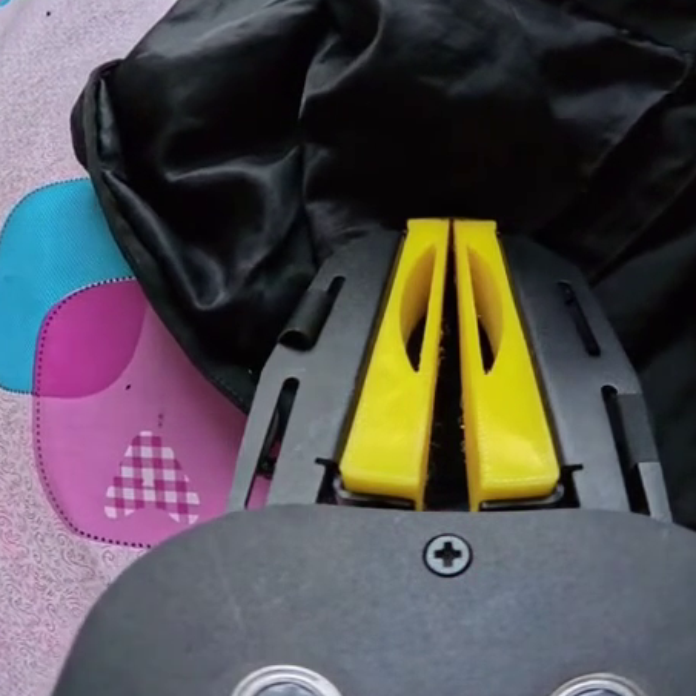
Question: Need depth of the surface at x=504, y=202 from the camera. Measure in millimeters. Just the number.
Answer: 154

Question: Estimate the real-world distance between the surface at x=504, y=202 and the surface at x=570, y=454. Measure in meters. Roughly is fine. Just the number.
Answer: 0.12

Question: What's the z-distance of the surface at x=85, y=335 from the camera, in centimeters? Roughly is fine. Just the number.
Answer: 21

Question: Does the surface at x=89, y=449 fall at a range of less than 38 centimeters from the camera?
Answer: Yep.

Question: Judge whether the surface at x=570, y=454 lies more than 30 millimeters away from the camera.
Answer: Yep.

